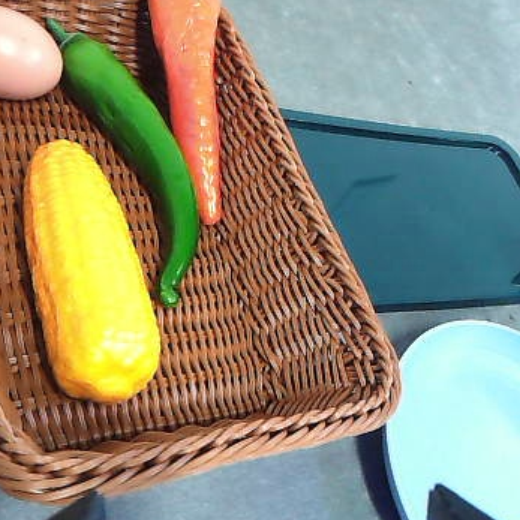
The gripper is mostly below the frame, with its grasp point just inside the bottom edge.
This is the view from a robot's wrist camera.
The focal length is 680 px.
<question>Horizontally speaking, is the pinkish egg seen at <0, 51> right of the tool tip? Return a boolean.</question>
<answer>False</answer>
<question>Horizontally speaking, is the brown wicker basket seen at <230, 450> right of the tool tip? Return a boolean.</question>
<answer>False</answer>
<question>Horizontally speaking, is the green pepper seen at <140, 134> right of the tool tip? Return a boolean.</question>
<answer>False</answer>
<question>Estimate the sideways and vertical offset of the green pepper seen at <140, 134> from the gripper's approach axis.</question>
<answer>2.9 inches to the left / 1.9 inches up</answer>
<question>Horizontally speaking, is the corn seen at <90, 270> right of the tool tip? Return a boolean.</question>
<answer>False</answer>
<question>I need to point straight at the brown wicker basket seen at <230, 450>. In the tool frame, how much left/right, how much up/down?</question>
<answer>0.7 inches to the left / 2.4 inches down</answer>
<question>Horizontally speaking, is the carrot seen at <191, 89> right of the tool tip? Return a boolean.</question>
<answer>False</answer>
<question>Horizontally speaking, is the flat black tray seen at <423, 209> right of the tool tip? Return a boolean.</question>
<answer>True</answer>
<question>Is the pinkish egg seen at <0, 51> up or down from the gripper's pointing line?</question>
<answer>Up</answer>
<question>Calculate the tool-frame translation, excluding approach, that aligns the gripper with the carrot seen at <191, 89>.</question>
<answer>1.8 inches to the left / 2.8 inches up</answer>
